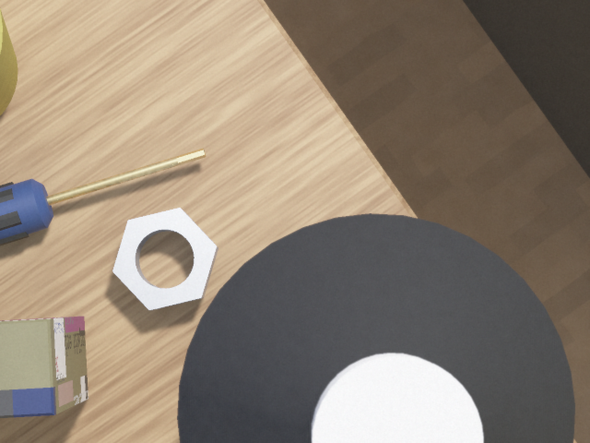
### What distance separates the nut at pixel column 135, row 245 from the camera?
Its depth is about 599 mm.

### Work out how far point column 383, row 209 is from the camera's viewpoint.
I'd say 617 mm.

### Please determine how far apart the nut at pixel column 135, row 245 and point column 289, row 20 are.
They're about 804 mm apart.

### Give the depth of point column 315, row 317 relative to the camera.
Looks like 348 mm.

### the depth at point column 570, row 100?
Approximately 1261 mm.

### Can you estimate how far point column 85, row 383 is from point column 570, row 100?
I get 724 mm.

